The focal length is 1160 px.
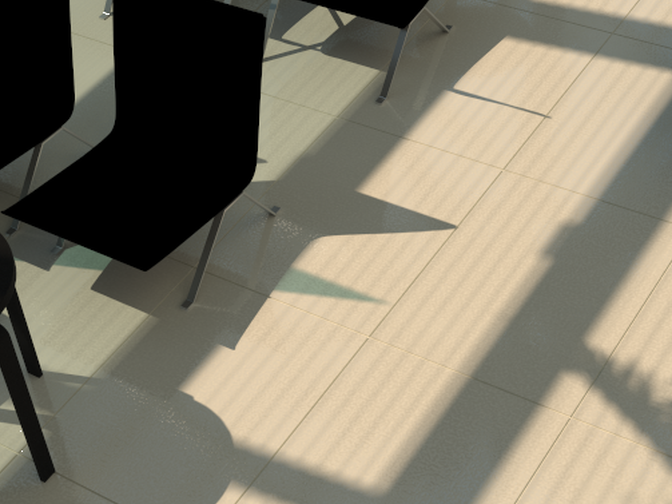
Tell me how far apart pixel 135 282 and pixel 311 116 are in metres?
1.28

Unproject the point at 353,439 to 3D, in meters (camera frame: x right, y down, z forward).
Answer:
(0.07, 0.66, 4.15)

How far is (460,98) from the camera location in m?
5.65

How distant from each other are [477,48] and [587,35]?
1.69 ft

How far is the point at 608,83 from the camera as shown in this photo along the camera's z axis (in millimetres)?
5691

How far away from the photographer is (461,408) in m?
4.25

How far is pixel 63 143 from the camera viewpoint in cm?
551

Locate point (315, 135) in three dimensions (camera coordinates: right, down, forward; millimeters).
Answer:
(-97, -502, 5484)

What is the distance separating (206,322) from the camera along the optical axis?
181 inches

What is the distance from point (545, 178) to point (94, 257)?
1928mm

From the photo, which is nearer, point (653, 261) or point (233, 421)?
point (233, 421)

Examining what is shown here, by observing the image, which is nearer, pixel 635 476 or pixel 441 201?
pixel 635 476

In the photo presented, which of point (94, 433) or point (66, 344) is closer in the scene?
point (94, 433)

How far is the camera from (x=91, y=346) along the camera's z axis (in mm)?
4528

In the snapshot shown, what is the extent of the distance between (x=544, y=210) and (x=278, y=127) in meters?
1.28

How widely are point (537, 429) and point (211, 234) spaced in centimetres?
149

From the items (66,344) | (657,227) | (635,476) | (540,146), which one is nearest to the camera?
(635,476)

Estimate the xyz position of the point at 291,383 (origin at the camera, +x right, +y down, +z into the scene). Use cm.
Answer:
(-16, 48, 436)

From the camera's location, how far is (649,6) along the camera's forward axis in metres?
6.14

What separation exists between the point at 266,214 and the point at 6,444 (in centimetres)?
155

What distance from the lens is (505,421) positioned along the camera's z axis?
13.8 feet

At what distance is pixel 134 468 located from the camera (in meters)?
4.06

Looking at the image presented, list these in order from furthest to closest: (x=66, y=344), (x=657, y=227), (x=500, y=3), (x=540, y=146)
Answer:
(x=500, y=3)
(x=540, y=146)
(x=657, y=227)
(x=66, y=344)
